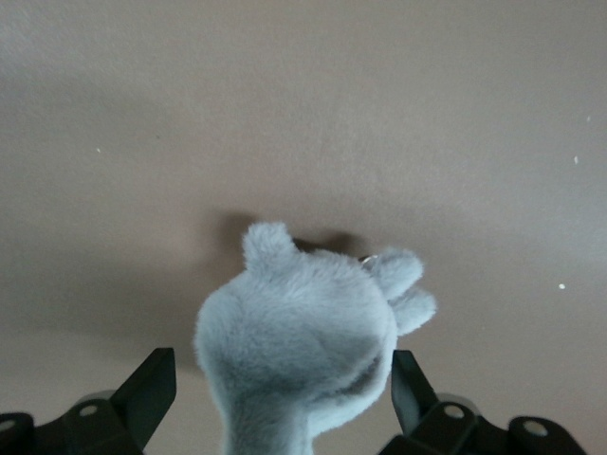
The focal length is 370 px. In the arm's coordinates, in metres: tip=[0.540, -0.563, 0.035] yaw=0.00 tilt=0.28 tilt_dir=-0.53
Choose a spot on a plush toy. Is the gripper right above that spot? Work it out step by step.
Plush toy: at (296, 338)
Spot straight below the gripper: (283, 370)
Gap right in the picture ≈ 0.003 m
Gap up in the picture ≈ 0.024 m
Picture right, in the arm's axes = (cos(yaw), sin(yaw)) = (cos(0.00), sin(0.00)) = (1.000, 0.000)
Picture up, in the arm's axes = (-sin(yaw), cos(yaw)) = (0.000, 1.000)
Move = gap right × picture right + gap up × picture up = 0.003 × (1.000, 0.000) + 0.024 × (0.000, 1.000) = (0.003, 0.024) m
New position = tip + move = (0.540, -0.563) + (0.003, 0.024) = (0.543, -0.539) m
Distance to move = √(0.003² + 0.024²) = 0.024 m
Lined up (within 0.02 m)? 0.024 ≥ 0.02, so no
